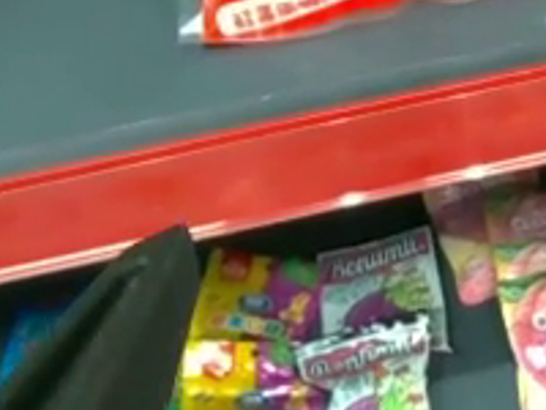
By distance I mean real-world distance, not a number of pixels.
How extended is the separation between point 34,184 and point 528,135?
191 mm

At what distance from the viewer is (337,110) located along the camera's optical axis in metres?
0.354

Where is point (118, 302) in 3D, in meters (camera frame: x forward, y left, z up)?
(0.113, 0.018, -0.012)

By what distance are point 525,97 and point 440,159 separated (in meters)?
0.042

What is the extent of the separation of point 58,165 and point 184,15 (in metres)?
0.082

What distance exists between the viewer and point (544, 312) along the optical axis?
68.6 centimetres

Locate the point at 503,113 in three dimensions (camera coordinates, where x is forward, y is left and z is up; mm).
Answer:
(350, -90, 36)

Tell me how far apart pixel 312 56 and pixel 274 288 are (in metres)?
0.444

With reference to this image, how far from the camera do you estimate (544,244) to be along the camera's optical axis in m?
0.726

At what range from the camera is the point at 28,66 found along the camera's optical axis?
16.25 inches

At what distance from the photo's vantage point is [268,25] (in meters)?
0.389

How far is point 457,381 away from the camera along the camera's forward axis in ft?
2.331

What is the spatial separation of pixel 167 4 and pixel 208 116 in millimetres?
77

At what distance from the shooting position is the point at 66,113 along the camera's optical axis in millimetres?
387

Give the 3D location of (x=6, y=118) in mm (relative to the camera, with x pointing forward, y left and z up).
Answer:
(394, 101, 32)

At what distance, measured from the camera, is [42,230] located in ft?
1.244

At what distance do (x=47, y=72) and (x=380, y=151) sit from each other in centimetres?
14.4

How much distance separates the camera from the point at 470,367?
714 mm
